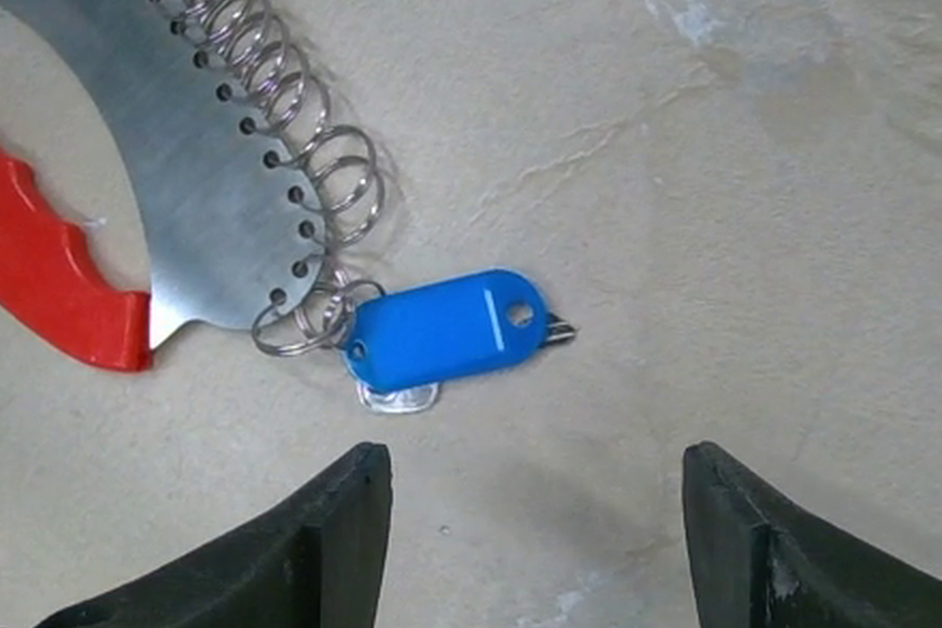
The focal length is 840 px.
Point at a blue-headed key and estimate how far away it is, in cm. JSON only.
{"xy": [449, 336], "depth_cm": 19.2}
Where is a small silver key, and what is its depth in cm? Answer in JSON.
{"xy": [404, 398], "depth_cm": 19.9}
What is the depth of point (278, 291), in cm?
20.2
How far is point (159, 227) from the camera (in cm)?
20.6
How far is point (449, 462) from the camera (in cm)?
19.9
